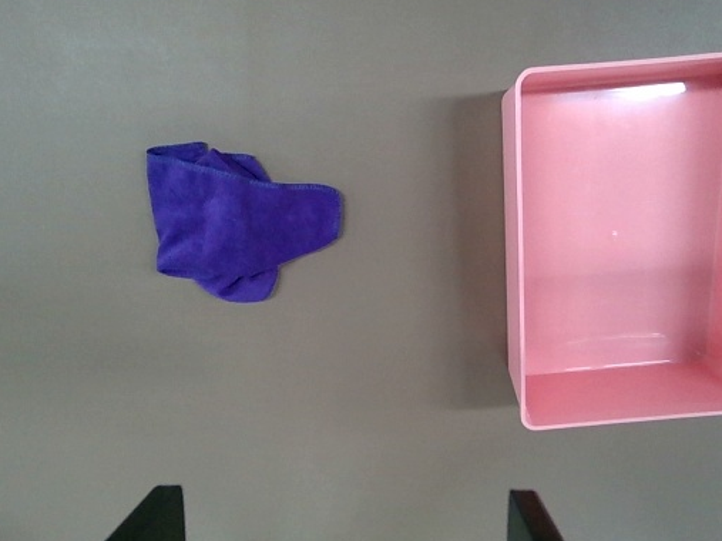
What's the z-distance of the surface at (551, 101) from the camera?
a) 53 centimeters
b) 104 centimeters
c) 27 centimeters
a
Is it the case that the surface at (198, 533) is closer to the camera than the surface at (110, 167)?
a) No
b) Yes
a
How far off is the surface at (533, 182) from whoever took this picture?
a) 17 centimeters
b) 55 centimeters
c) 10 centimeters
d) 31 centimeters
b
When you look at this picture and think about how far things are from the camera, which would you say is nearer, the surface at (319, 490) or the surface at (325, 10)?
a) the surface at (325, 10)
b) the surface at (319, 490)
a
